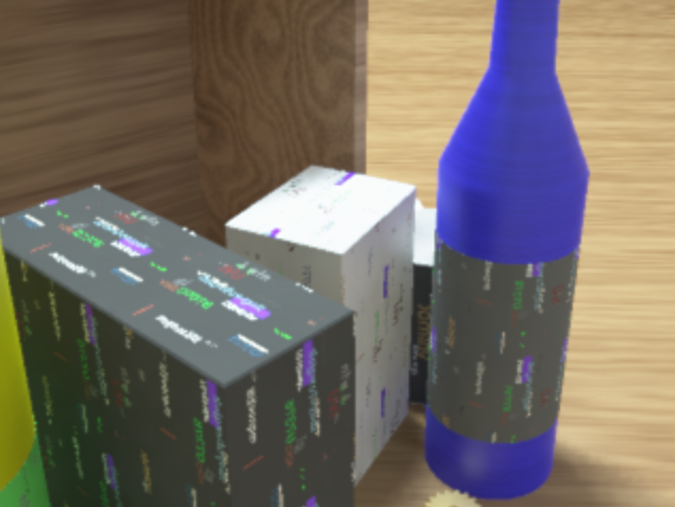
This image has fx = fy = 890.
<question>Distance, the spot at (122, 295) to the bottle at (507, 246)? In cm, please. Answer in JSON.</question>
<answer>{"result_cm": 19.4}</answer>
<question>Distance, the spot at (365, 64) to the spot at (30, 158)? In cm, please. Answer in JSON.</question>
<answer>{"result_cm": 25.4}</answer>
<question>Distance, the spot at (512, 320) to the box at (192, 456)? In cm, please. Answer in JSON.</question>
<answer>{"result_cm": 20.3}</answer>
